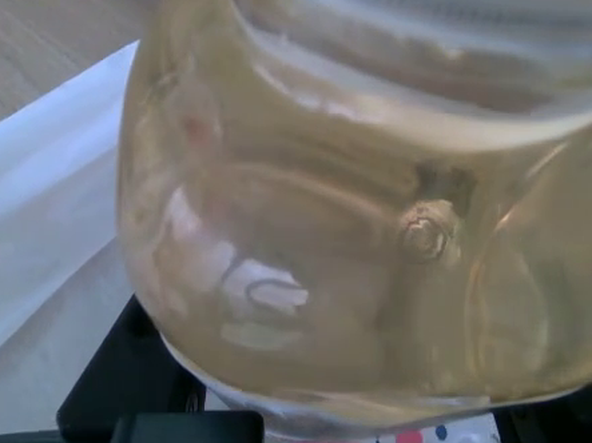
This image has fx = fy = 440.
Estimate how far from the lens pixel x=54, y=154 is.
0.222 m.
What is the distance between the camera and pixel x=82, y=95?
0.230 m.
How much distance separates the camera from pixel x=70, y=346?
0.212 m.
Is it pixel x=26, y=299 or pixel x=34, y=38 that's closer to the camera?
Pixel x=26, y=299.
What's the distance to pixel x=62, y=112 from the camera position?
0.224 m.
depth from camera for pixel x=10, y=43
0.368 m.
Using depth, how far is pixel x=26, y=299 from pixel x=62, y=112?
0.098 m.
